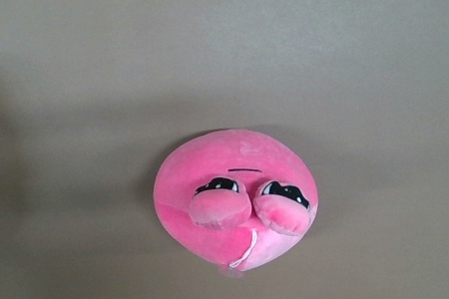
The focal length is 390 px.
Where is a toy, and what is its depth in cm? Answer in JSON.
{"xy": [235, 198], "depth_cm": 32.7}
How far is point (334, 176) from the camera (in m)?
0.508
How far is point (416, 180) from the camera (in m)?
0.509
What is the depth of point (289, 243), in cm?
39.5
